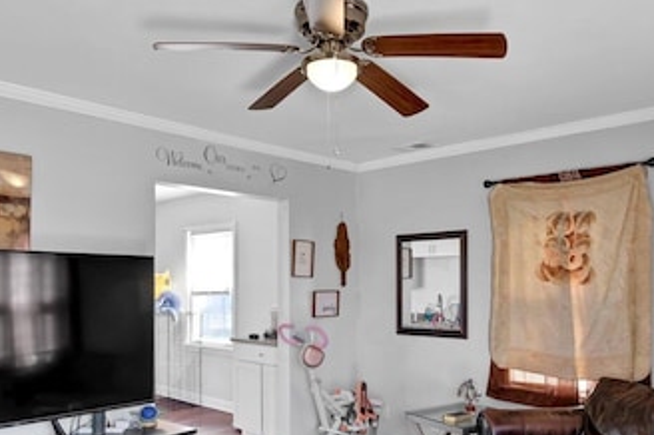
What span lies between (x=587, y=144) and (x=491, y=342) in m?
1.56

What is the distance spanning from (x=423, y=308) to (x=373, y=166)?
1352mm

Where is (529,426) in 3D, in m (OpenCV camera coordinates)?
(1.23, 1.27, 3.41)

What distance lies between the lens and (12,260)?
3005 mm

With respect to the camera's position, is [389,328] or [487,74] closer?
[487,74]

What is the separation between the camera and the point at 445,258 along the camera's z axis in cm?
481

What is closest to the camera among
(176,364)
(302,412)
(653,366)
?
(653,366)

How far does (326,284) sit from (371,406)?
1.12m

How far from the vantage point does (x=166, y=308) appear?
283 inches

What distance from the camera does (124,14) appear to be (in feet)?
8.27

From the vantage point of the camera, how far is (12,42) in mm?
2792

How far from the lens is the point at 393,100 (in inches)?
103

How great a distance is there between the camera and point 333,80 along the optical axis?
7.15 feet

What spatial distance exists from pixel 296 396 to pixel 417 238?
167 centimetres

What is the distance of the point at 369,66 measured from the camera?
232cm

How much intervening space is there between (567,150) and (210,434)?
13.5ft

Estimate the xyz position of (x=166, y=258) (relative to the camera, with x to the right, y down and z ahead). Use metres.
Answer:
(-2.07, 0.56, 7.59)

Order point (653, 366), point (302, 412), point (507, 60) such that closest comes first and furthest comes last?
point (507, 60), point (653, 366), point (302, 412)

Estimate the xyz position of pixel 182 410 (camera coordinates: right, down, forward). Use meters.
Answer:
(-1.69, 2.27, 6.70)

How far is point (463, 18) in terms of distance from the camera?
2522mm

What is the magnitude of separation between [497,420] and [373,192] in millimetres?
2470

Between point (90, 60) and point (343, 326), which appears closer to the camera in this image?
point (90, 60)
